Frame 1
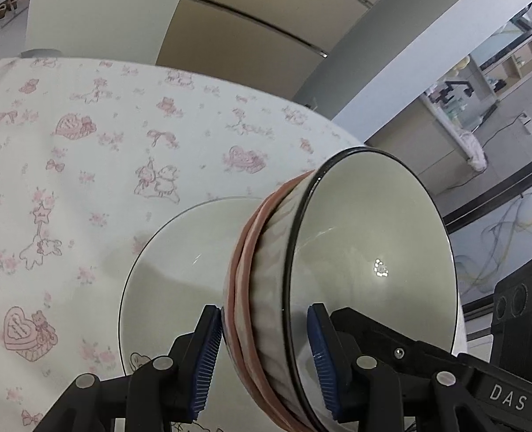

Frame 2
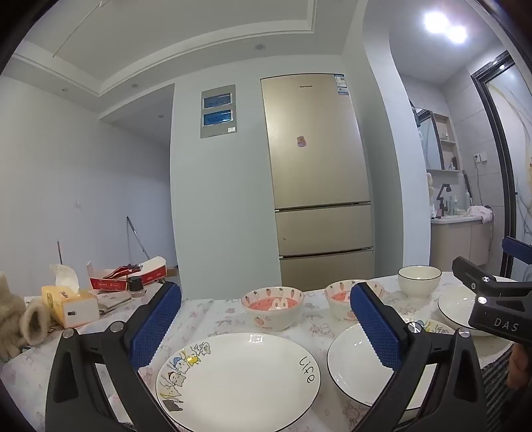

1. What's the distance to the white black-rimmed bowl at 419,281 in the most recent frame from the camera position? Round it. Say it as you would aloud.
thirty-two centimetres
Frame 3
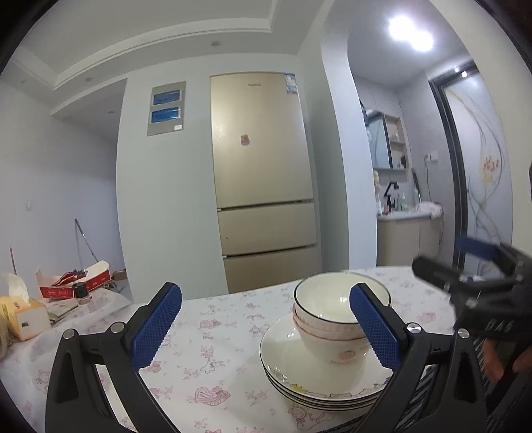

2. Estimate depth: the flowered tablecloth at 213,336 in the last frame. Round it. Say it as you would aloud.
thirty-two centimetres
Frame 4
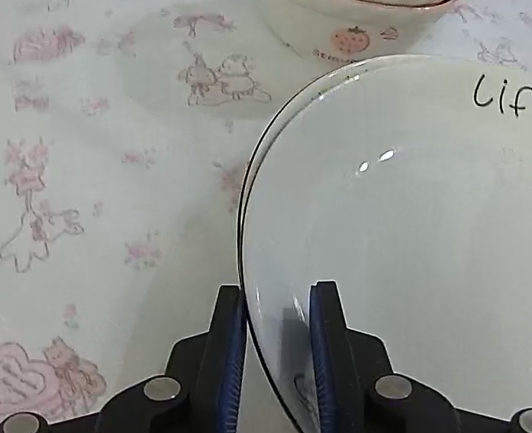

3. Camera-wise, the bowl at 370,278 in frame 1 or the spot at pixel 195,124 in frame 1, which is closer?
the bowl at 370,278 in frame 1
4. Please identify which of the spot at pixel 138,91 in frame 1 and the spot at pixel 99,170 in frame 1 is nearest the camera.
the spot at pixel 99,170 in frame 1
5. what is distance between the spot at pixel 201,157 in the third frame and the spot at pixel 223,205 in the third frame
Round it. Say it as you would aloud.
sixty-seven centimetres
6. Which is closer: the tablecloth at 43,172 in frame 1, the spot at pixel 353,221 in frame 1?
the spot at pixel 353,221 in frame 1
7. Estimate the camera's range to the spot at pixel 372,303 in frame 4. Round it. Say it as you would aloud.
sixteen centimetres
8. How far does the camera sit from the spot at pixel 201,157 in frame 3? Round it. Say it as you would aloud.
one hundred forty-five centimetres
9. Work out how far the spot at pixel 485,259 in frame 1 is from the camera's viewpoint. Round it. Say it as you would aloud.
one hundred thirty-six centimetres
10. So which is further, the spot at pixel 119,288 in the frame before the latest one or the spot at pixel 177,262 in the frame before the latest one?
the spot at pixel 119,288 in the frame before the latest one
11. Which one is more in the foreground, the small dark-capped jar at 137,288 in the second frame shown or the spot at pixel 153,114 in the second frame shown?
the small dark-capped jar at 137,288 in the second frame shown
